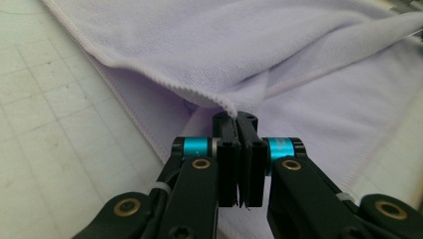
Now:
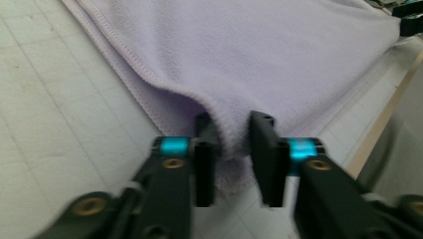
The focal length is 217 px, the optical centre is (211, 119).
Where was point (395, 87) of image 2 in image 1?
out of view
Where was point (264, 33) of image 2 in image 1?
[291, 72]
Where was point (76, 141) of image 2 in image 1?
hidden
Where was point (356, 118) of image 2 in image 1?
[400, 161]
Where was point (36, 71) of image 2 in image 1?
[73, 146]
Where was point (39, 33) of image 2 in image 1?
[74, 103]
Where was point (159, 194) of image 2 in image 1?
on the gripper
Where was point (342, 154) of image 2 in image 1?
hidden
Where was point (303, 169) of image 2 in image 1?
on the gripper
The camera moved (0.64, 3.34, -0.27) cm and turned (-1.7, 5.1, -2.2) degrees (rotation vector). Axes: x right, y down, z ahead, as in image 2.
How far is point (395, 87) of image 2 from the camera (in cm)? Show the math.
Same point in image 1: out of view, so can't triangulate
Depth ≈ 23.4 cm
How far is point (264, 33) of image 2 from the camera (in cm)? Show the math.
Same point in image 1: (291, 72)
Lens distortion: small
Without the rotation = (291, 72) rotated by (1.7, -5.1, 2.2) degrees = (272, 69)
Shift in y = 69 − 33 = 36 px
Pixels from centre = 69 − 119 = -50 px
Depth = (focal length × move down − pixels from centre × move ahead) / shift = (217 × 3.34 − (-50) × (-0.27)) / 36 = (724.78 − 13.5) / 36 = 711.28 / 36 = 19.8 cm
